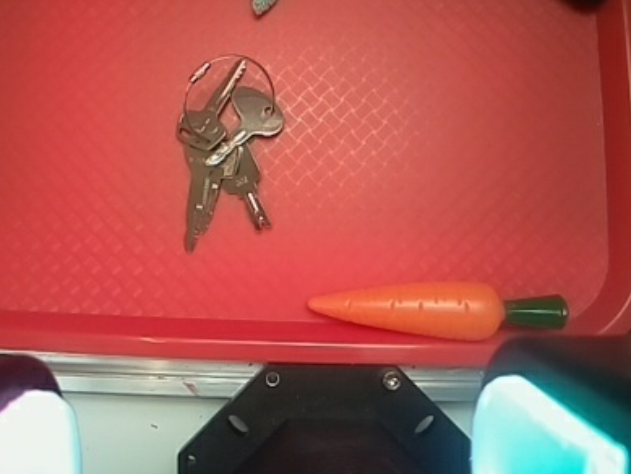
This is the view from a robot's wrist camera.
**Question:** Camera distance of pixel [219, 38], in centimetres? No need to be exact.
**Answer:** Approximately 29 centimetres.

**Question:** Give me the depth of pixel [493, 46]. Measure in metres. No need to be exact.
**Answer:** Approximately 0.30 metres.

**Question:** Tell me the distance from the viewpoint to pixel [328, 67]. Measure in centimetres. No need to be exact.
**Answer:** 29 centimetres, roughly.

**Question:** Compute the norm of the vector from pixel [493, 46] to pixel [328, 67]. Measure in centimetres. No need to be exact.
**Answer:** That's roughly 9 centimetres.

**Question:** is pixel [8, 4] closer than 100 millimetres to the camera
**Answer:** no

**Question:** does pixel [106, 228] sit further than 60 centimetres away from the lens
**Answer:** no

